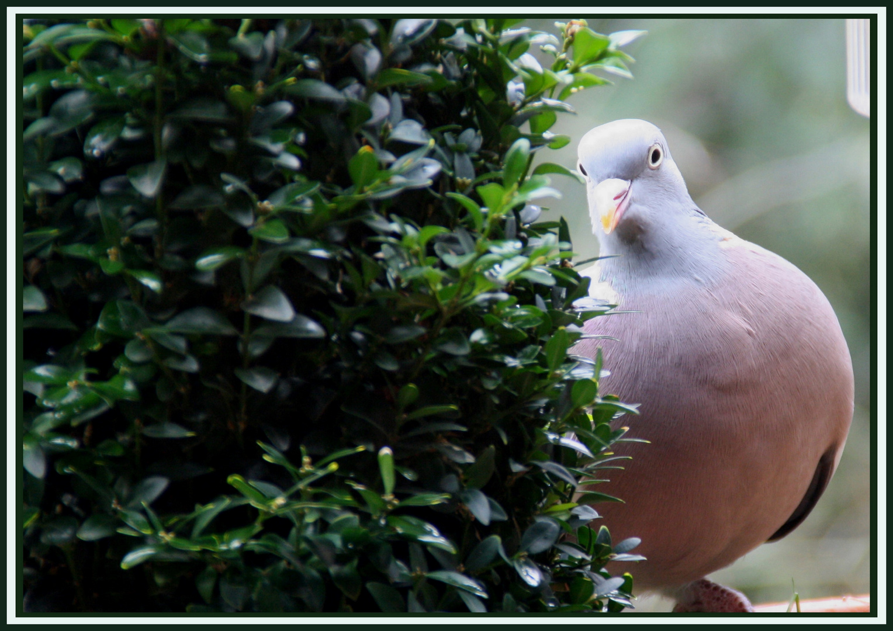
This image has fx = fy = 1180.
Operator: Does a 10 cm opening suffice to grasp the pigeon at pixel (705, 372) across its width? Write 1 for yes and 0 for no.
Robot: 0
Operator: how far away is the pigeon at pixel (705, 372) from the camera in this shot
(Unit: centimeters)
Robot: 59.9
